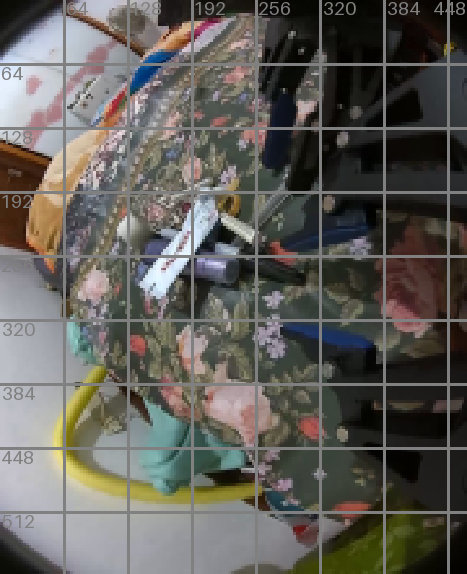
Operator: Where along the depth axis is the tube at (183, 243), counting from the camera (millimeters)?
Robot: Approx. 155 mm
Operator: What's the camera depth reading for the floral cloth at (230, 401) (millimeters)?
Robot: Approx. 138 mm
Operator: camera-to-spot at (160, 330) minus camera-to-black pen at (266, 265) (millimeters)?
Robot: Approx. 36 mm
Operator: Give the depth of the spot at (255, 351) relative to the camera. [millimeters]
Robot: Approx. 141 mm
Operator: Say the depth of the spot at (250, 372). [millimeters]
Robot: Approx. 140 mm
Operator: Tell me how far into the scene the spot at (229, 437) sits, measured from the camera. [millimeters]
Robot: Approx. 172 mm
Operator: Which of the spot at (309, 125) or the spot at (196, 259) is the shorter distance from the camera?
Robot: The spot at (309, 125)
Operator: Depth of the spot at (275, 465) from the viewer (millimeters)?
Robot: Approx. 118 mm
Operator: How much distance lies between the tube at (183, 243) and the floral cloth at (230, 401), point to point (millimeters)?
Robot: Approx. 117 mm
